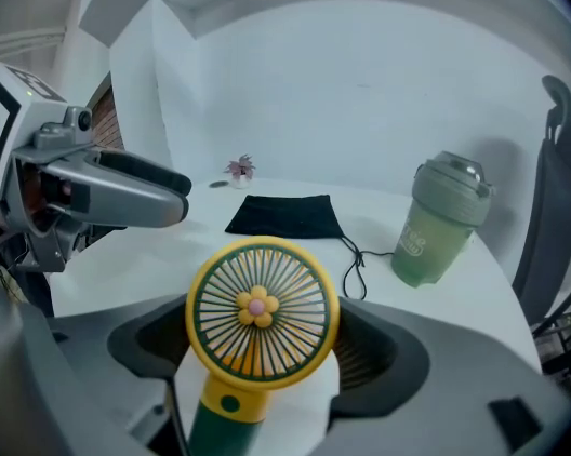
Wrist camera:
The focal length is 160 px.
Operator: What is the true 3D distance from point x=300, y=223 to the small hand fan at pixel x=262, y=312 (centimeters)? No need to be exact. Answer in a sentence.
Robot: A straight line from point x=300, y=223 to the small hand fan at pixel x=262, y=312 would be 21 cm long.
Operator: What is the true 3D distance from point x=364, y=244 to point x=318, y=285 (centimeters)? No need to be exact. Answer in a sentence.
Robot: A straight line from point x=364, y=244 to point x=318, y=285 would be 19 cm long.
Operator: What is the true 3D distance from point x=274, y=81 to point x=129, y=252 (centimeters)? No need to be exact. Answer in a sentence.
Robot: A straight line from point x=274, y=81 to point x=129, y=252 would be 59 cm long.
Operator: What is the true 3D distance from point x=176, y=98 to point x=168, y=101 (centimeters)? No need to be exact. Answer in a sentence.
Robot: A straight line from point x=176, y=98 to point x=168, y=101 would be 4 cm long.
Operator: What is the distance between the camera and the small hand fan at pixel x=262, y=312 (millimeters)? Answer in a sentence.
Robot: The small hand fan at pixel x=262, y=312 lies at roughly 85 mm from the camera.
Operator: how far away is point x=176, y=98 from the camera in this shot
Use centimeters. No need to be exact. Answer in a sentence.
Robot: The depth of point x=176, y=98 is 38 cm.
